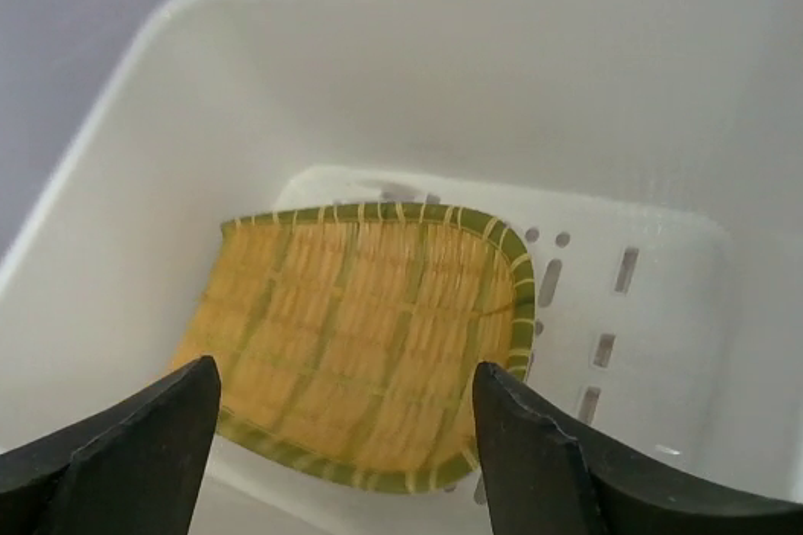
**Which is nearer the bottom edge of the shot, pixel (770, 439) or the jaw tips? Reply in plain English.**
Pixel (770, 439) is nearer the bottom of the shot than the jaw tips.

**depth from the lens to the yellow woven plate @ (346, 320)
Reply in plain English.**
Roughly 352 mm.

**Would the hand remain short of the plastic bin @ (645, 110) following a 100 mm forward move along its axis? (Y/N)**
Y

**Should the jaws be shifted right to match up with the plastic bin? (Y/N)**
Y

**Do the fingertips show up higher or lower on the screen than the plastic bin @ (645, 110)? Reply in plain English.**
The fingertips are lower in the image.

